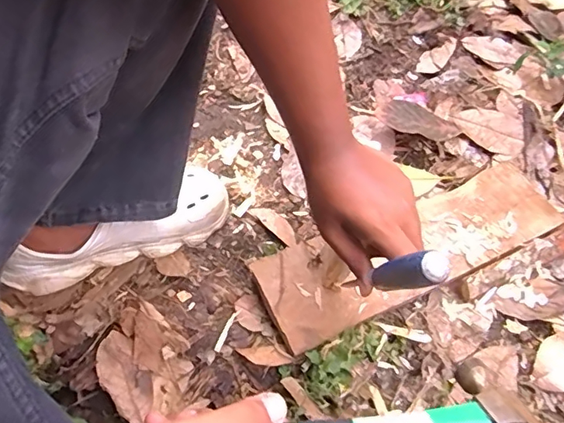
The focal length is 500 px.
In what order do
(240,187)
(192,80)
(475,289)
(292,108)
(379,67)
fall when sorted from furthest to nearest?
(379,67)
(240,187)
(475,289)
(192,80)
(292,108)

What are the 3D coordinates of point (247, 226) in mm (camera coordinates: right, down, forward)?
(-45, 19, 649)

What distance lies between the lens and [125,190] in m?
0.507

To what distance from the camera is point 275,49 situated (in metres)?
0.350

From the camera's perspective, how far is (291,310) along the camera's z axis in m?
0.556

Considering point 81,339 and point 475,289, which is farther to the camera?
point 475,289

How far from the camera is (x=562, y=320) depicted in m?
0.594

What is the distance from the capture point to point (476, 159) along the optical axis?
731 mm

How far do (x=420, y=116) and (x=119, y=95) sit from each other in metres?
0.471

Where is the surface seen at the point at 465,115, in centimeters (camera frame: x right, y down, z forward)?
(27.1, -14.3, 74.5)

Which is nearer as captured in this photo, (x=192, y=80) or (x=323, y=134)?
(x=323, y=134)

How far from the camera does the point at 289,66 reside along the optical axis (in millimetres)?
358

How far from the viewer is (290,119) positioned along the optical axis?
1.330 ft

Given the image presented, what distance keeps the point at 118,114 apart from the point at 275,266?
254 millimetres

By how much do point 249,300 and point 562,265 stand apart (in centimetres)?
39.9

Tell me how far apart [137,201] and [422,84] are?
496 millimetres

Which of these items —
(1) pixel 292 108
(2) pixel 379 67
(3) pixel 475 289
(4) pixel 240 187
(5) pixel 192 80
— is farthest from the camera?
(2) pixel 379 67

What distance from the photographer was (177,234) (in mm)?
605

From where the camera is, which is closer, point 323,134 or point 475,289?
point 323,134

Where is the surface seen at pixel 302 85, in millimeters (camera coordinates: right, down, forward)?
(15, -93, 368)

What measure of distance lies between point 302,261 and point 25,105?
0.350 meters

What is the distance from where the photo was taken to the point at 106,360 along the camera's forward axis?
520 millimetres

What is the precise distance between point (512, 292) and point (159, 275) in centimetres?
42.8
